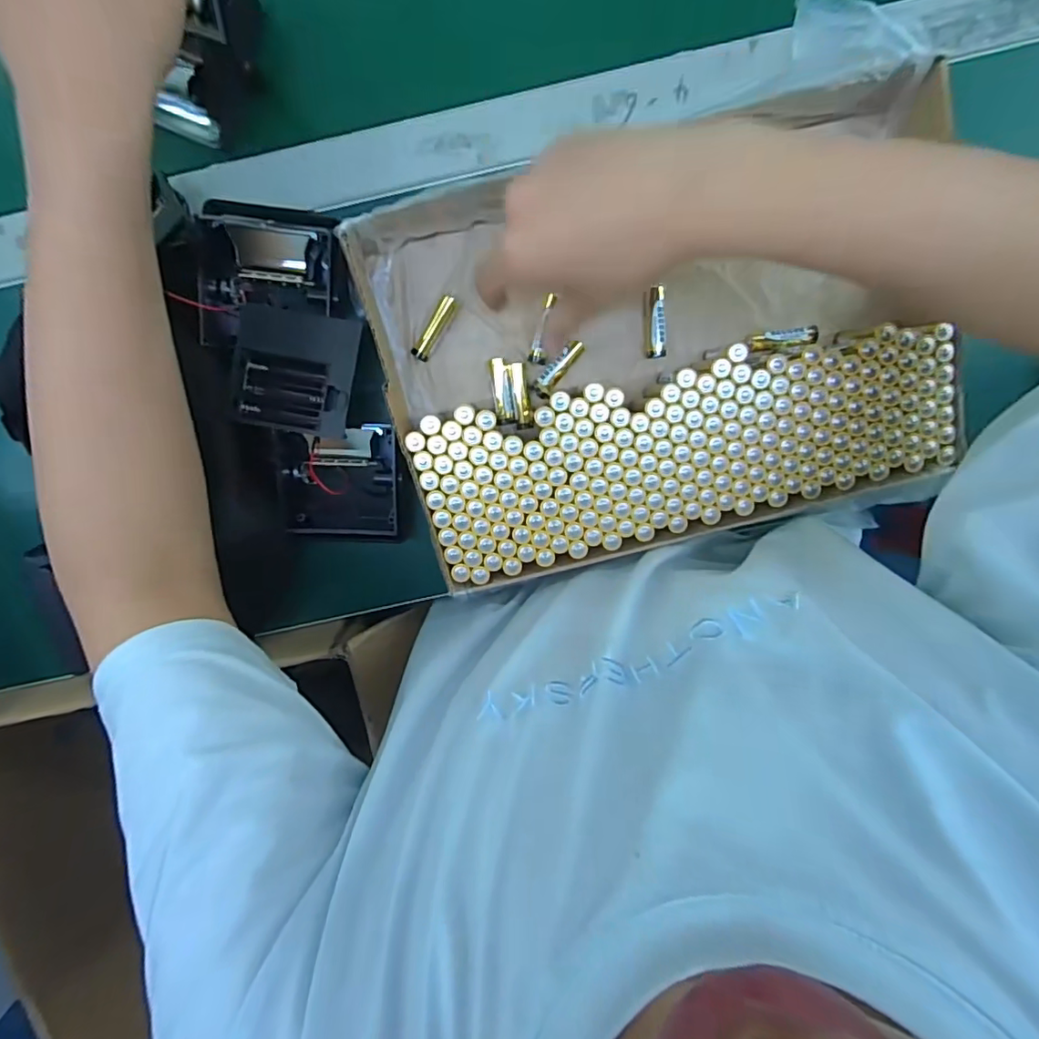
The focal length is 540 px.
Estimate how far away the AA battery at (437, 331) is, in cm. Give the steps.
Endpoints: (454, 295), (415, 360)
Real span ≈ 5.4 cm
Span in the image = √((454 − 415)² + (360 − 295)²) = 76 px
Distance from the camera = focal length × real span ÷ span in the image = 540 × 5.4 ÷ 76 = 38.4 cm
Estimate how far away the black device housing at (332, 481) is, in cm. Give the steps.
Endpoints: (281, 481), (398, 481)
Real span ≈ 8.7 cm
Span in the image = 398 − 281 = 117 px
Distance from the camera = focal length × real span ÷ span in the image = 540 × 8.7 ÷ 117 = 40.2 cm
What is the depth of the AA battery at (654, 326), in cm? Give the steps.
Endpoints: (656, 284), (656, 359)
Real span ≈ 5.4 cm
Span in the image = 359 − 284 = 75 px
Distance from the camera = focal length × real span ÷ span in the image = 540 × 5.4 ÷ 75 = 38.9 cm
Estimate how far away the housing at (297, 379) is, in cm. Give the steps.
Endpoints: (234, 360), (353, 380)
Real span ≈ 8.0 cm
Span in the image = √((353 − 234)² + (380 − 360)²) = 121 px
Distance from the camera = focal length × real span ÷ span in the image = 540 × 8.0 ÷ 121 = 35.7 cm
